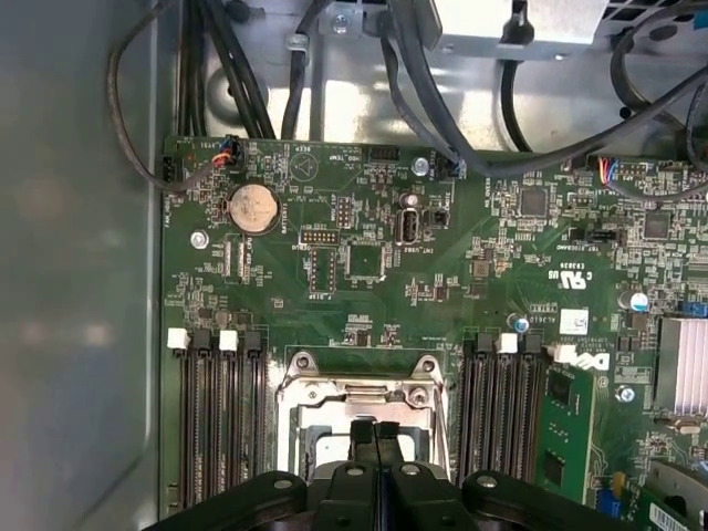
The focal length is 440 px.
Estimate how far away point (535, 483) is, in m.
0.194
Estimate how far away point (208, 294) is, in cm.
19.2
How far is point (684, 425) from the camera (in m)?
0.202
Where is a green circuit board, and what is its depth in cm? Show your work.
Position in the image: (374, 257)
Edges: (162, 328), (658, 328)
Span in the image = 658 - 162 = 496 px
Real span ~ 22.5 cm
Distance = focal length * real span / span in the image = 440 * 22.5 / 496 = 20.0 cm
